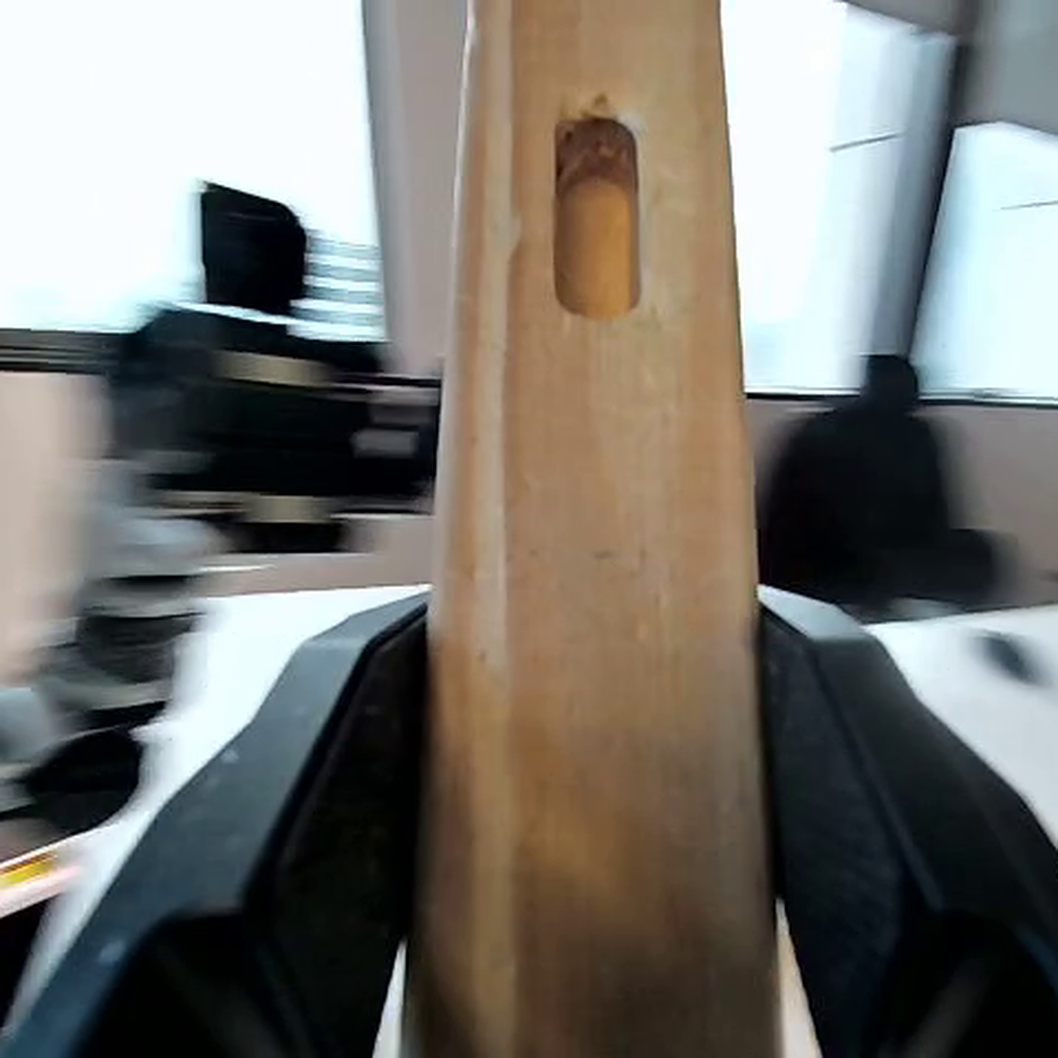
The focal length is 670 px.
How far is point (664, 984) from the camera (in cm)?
7.0
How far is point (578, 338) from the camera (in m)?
0.082
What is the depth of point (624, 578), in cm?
7.8
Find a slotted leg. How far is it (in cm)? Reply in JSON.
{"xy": [591, 441], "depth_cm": 8.0}
